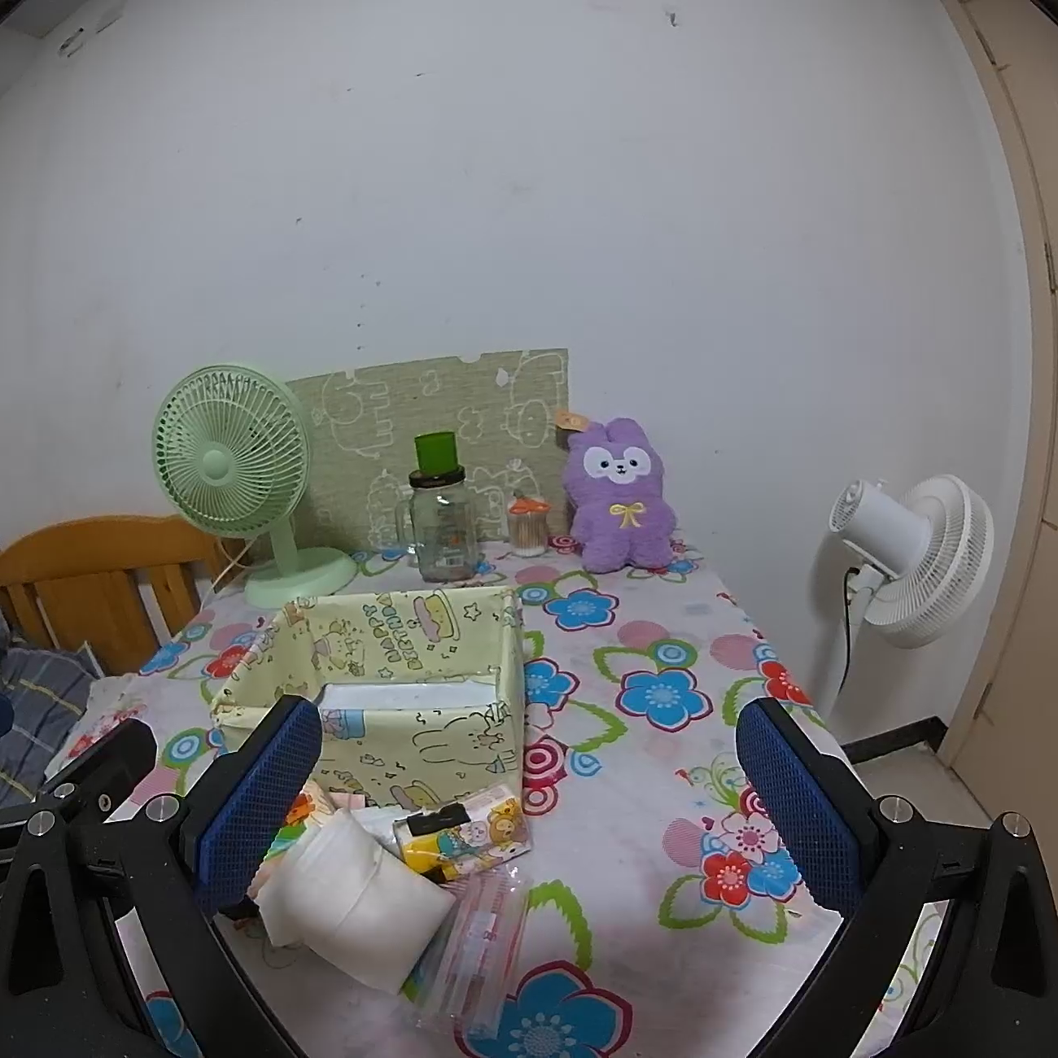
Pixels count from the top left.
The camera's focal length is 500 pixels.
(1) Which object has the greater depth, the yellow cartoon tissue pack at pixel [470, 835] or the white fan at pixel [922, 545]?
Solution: That's the white fan.
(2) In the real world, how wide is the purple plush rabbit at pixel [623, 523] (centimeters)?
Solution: Roughly 11.8 cm.
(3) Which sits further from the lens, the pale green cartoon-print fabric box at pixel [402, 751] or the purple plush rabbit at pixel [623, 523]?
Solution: The purple plush rabbit, by depth.
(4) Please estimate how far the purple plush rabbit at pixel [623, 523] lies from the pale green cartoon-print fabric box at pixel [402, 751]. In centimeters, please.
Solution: roughly 42.7 cm
